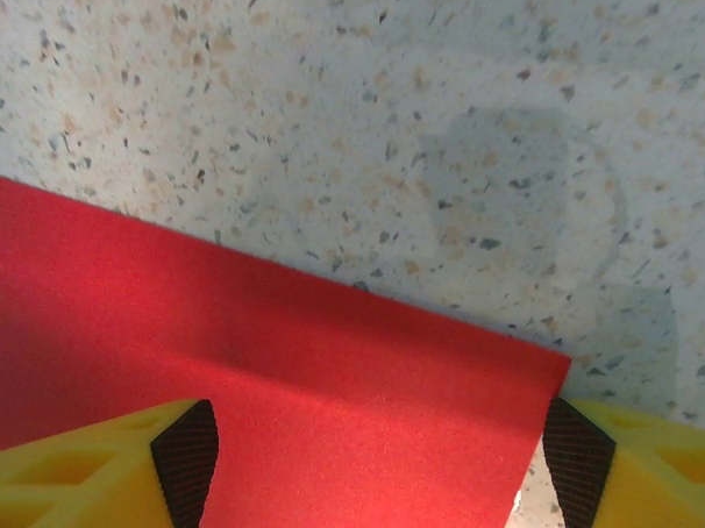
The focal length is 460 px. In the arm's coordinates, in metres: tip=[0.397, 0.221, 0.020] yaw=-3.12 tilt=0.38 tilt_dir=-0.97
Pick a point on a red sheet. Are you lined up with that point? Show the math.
Red sheet: at (368, 411)
Spot straight below the gripper: (388, 404)
Gap right in the image ≈ -0.005 m
Gap up in the image ≈ -0.003 m
Image right, in the arm's axes = (cos(yaw), sin(yaw)) = (cos(-3.12), sin(-3.12)) = (-1.000, -0.022)
Image up, in the arm's axes = (-sin(yaw), cos(yaw)) = (0.022, -1.000)
Move = gap right × image right + gap up × image up = -0.005 × (-1.000, -0.022) + (-0.003) × (0.022, -1.000) = (0.005, 0.003) m
Goal = tip + move = (0.397, 0.221) + (0.005, 0.003) = (0.402, 0.224) m
Distance to move = √(0.005² + 0.003²) = 0.006 m
Lined up (within 0.02 m)? 0.006 < 0.02, so yes
